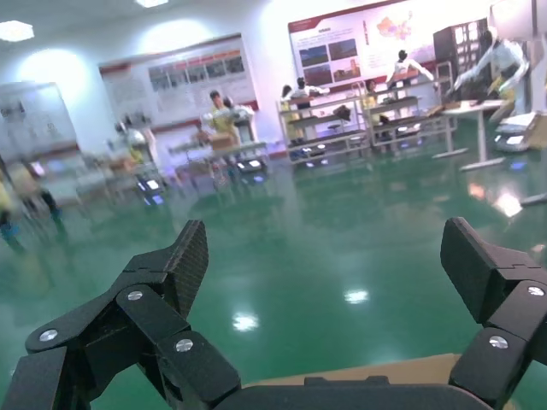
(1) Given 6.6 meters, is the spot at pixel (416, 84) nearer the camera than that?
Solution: Yes
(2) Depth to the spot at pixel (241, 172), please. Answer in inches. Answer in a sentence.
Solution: From the viewpoint of this photo, the spot at pixel (241, 172) is 202.8 inches away.
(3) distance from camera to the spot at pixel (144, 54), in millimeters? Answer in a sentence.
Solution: From the viewpoint of this photo, the spot at pixel (144, 54) is 5333 millimeters away.
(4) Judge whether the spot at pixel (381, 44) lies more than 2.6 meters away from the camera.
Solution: Yes
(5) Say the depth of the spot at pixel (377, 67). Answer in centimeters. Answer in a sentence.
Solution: The distance from the camera to the spot at pixel (377, 67) is 527.6 centimeters.
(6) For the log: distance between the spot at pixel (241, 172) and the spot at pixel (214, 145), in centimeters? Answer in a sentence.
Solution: The straight-line distance between the spot at pixel (241, 172) and the spot at pixel (214, 145) is 49.7 centimeters.
